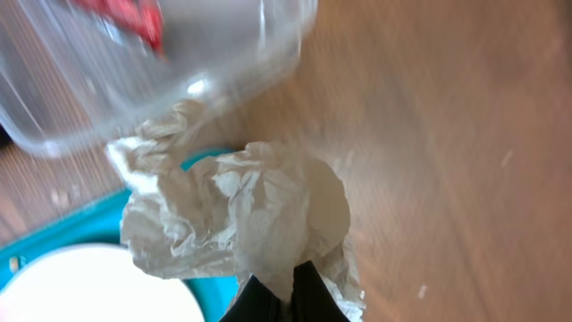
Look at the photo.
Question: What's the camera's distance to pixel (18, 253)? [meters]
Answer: Approximately 0.258 m

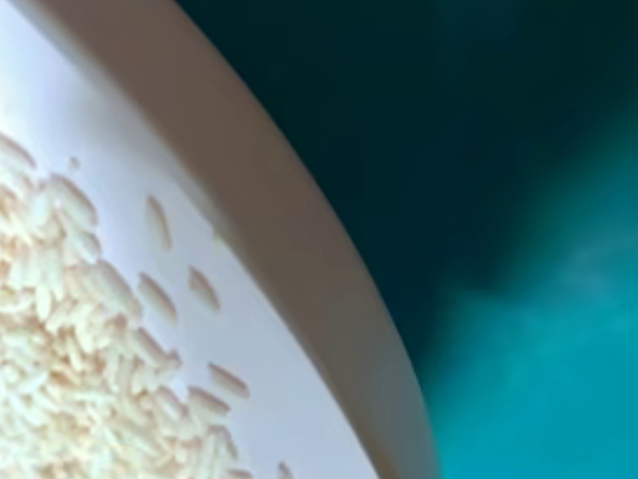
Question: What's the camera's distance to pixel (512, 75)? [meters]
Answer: Approximately 0.090 m

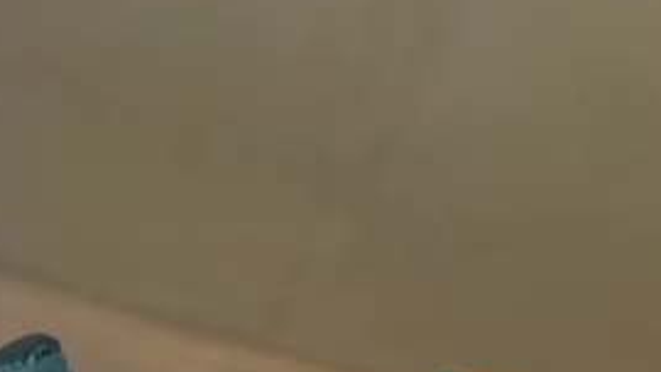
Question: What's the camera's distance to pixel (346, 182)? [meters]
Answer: Approximately 0.707 m

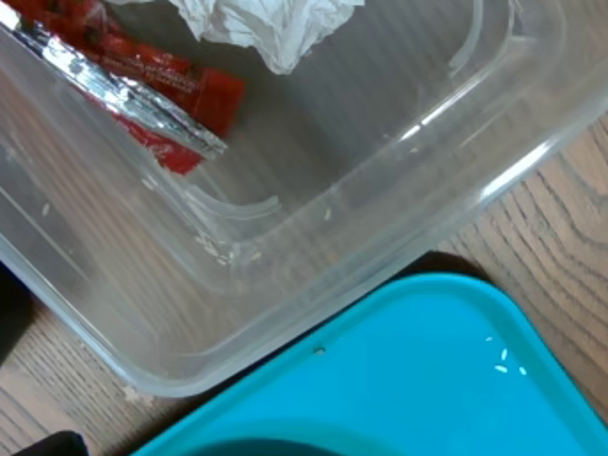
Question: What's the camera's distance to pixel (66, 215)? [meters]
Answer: Approximately 0.269 m

